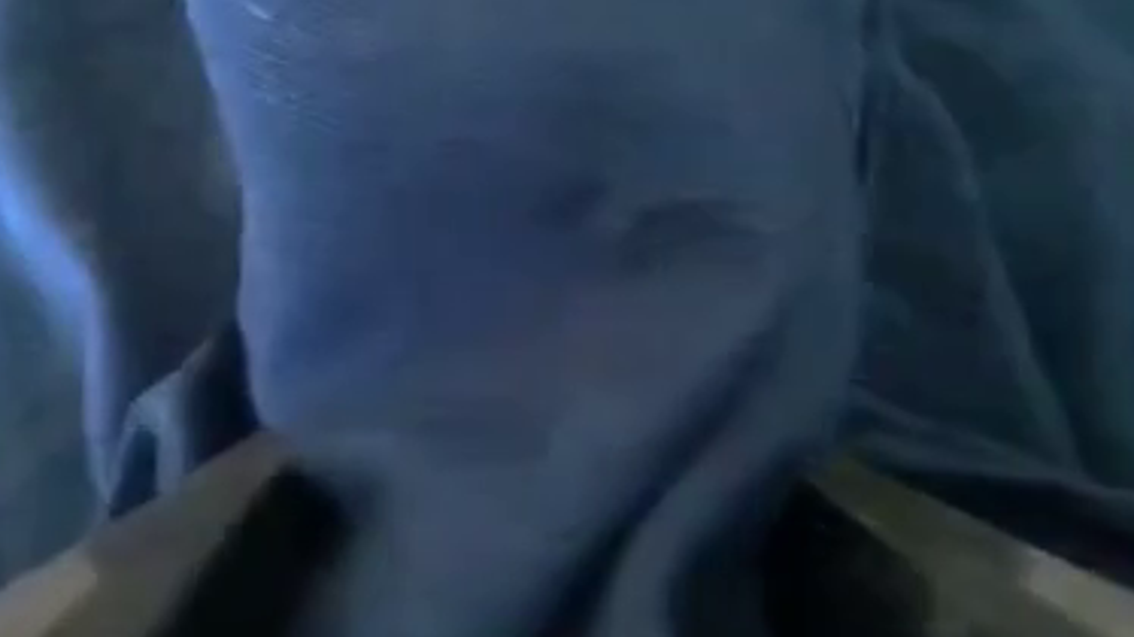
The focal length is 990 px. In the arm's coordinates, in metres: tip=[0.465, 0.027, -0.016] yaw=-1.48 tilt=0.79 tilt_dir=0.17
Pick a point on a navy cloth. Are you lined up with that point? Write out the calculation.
Navy cloth: at (526, 204)
Going straight down, the gripper lands at: (535, 476)
Error right in the picture ~ 0.000 m
Error up in the picture ~ 0.018 m
Picture right, in the arm's axes = (cos(yaw), sin(yaw)) = (cos(-1.48), sin(-1.48)) = (0.091, -0.996)
Picture up, in the arm's axes = (-sin(yaw), cos(yaw)) = (0.996, 0.091)
Move = error right * picture right + error up * picture up = 0.000 * (0.091, -0.996) + 0.018 * (0.996, 0.091) = (0.018, 0.002) m
Target = tip + move = (0.465, 0.027) + (0.018, 0.002) = (0.483, 0.029) m
Distance to move = sqrt(0.018**2 + 0.002**2) = 0.018 m
Lined up (within 0.02 m)? 0.018 < 0.02, so yes
